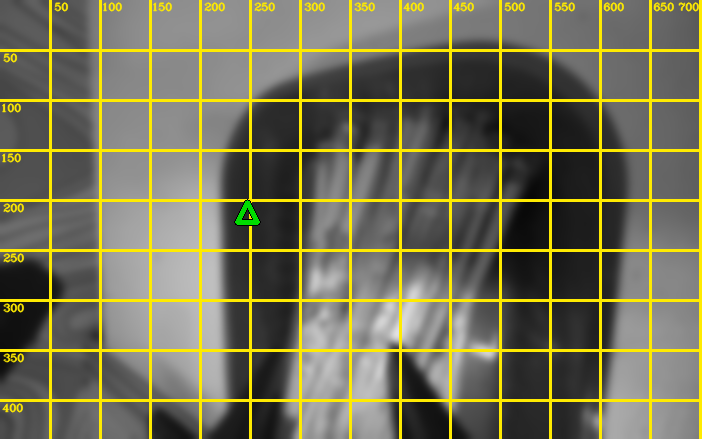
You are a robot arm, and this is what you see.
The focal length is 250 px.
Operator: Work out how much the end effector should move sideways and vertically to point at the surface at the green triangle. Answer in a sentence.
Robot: Aiming the tool tip at the surface at the green triangle without moving forward requires 0.063 m left and 0.020 m up.
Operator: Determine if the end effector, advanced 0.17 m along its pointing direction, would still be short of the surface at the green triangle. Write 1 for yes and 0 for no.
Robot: 0
